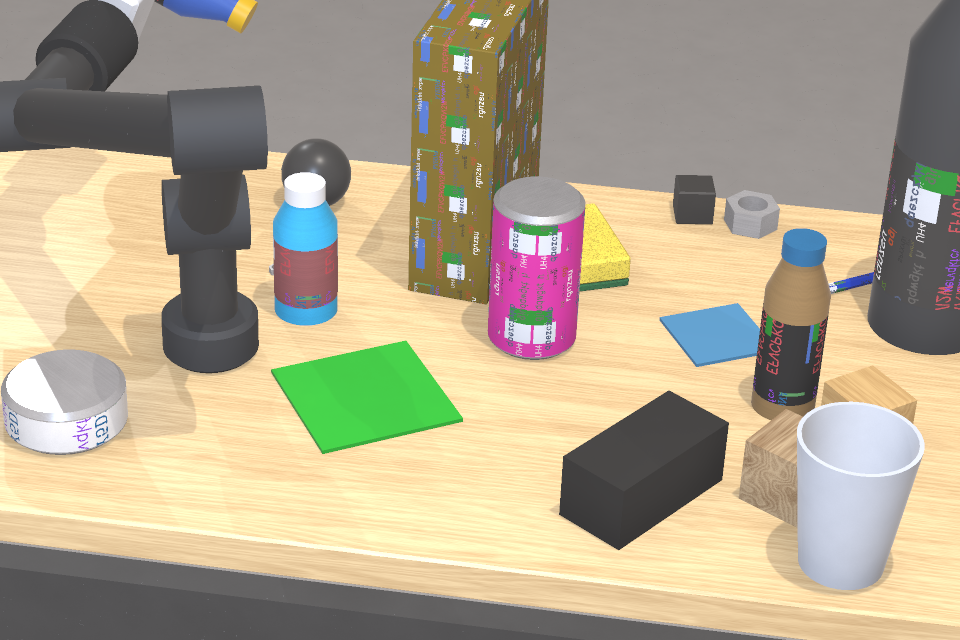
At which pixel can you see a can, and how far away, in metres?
(535,267), 1.575 metres

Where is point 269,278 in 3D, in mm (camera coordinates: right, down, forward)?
(-163, -32, 1705)

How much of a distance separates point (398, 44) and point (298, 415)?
97.53 inches

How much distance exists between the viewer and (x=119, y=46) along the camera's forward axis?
5.656ft

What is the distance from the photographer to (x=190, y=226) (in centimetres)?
152.8

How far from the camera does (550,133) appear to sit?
3705mm

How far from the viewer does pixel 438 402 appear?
1.569m

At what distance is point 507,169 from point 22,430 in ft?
1.369

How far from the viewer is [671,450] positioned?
145.4 centimetres

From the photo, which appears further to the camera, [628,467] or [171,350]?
[171,350]

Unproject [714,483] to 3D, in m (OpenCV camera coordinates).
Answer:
(0.160, 0.111, 1.503)

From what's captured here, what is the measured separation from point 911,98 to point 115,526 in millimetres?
629

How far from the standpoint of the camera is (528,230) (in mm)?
1559

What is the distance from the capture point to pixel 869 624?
1403 mm

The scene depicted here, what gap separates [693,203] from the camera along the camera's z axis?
1.784 metres

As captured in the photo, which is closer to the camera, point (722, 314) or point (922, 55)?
point (922, 55)

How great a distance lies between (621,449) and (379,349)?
0.808 feet

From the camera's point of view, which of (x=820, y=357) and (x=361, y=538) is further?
(x=820, y=357)

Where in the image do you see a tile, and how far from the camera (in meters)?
(365, 396), 1.572 meters
